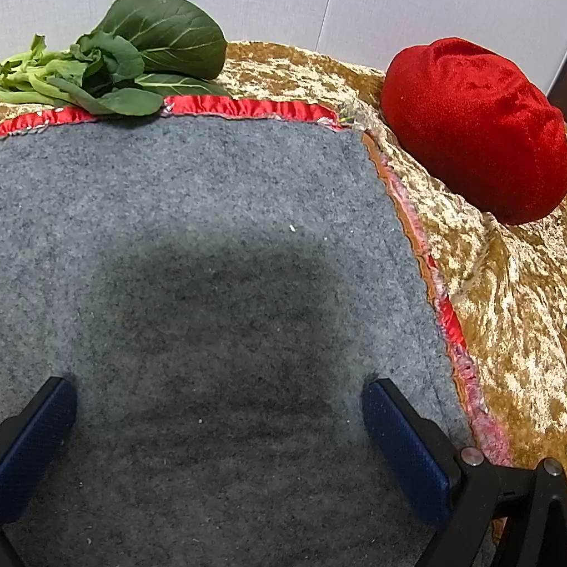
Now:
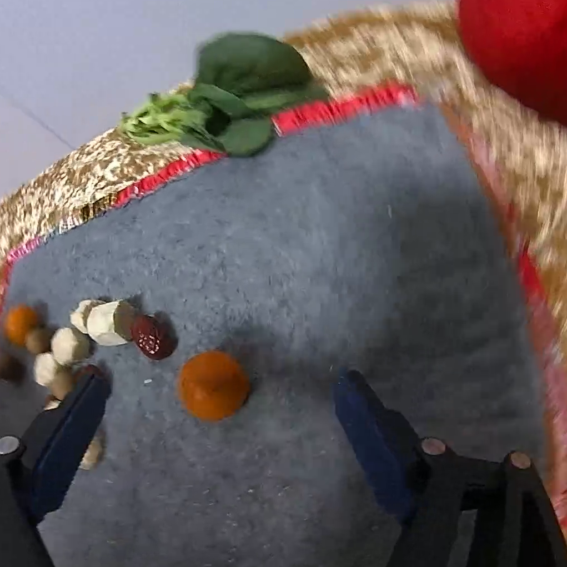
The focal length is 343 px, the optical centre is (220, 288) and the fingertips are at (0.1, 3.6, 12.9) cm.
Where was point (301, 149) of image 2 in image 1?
[193, 136]
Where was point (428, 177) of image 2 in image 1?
[340, 202]
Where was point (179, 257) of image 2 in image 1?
out of view
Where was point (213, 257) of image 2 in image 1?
[41, 241]
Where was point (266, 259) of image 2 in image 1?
[115, 255]
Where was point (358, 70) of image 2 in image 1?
[268, 91]
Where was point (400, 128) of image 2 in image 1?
[315, 144]
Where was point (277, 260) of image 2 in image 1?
[132, 260]
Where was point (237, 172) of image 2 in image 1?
[103, 141]
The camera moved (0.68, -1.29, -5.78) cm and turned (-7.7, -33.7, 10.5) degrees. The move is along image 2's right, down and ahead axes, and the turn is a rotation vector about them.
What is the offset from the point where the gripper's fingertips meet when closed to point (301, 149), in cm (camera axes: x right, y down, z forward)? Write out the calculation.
Same point in image 1: (193, 136)
Lens distortion: large, but it has little effect on this depth
Without the rotation = (193, 136) rotated by (7.7, 33.7, -10.5) degrees = (376, 42)
Parallax in y = 42 - 149 = -107 px
Pixels from centre = 42 - 288 = -246 px
Depth = (focal length × move down - pixels from centre × move ahead) / parallax = (343 × (-1.29) - (-246) × (-5.78)) / (-107) = (-442.47 - 1421.88) / (-107) = -1864.35 / (-107) = 17.4 cm
Right of the camera ≈ 4.5 cm
Down from the camera ≈ -7.6 cm
From the fingertips = (right, down, depth) - fingertips = (4.5, -7.6, 17.4) - (0.1, 3.6, 12.9) = (4.4, -11.2, 4.5) cm
Is that point where the fingertips would close? no
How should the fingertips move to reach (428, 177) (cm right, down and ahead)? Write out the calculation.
Same point in image 1: (340, 202)
Lens distortion: too large to triangulate
Estimated depth ≈ 13.9 cm
Right of the camera ≈ 10.2 cm
Down from the camera ≈ -5.4 cm
From the fingertips = (right, down, depth) - fingertips = (10.2, -5.4, 13.9) - (0.1, 3.6, 12.9) = (10.1, -9.0, 1.0) cm
Is that point where the fingertips would close? no
